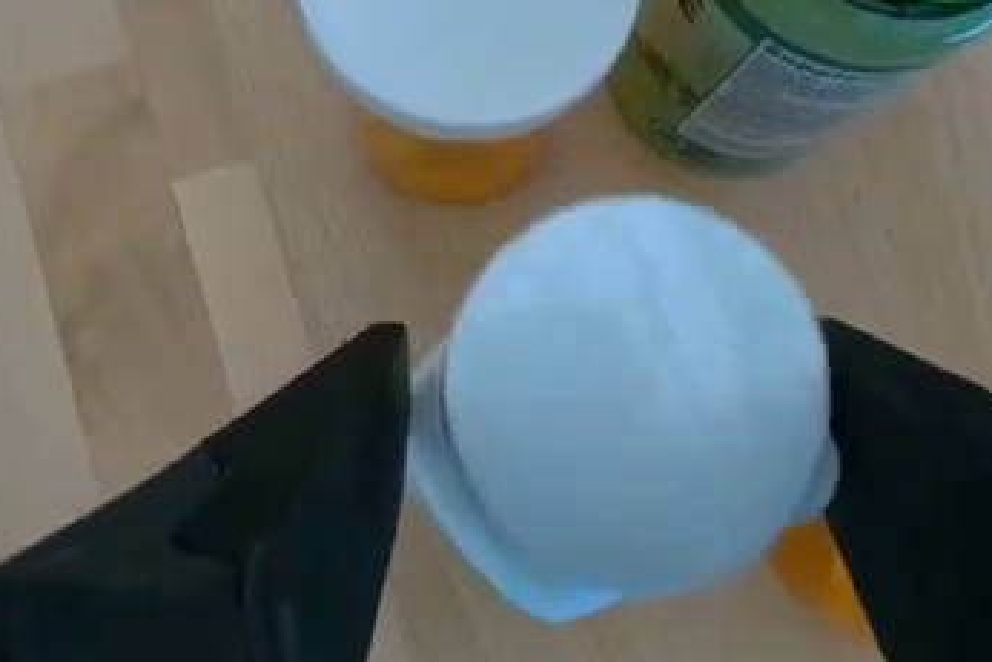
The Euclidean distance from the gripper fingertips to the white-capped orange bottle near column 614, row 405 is 0.9 in.
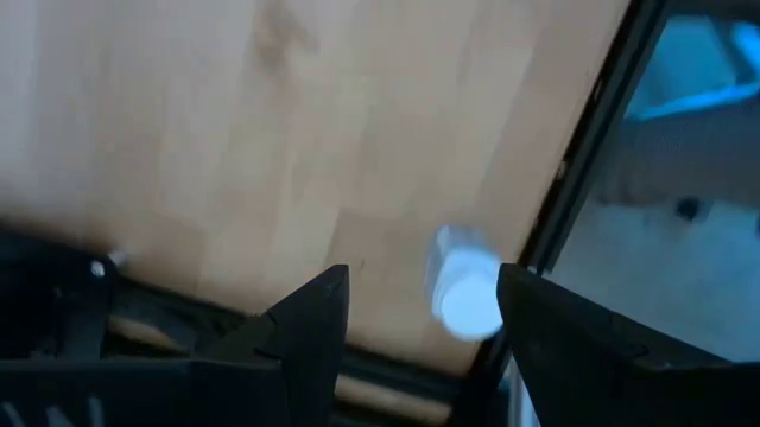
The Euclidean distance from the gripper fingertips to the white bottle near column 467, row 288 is 5.6 in.
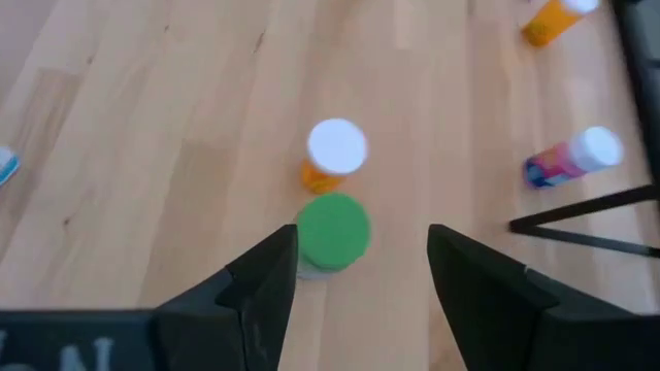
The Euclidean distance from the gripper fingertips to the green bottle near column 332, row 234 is 3.3 in.
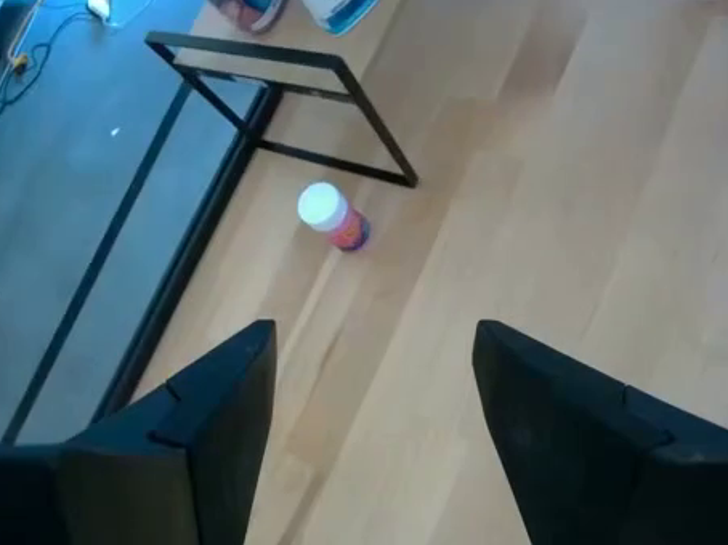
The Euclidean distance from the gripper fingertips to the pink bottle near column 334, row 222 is 12.9 in.
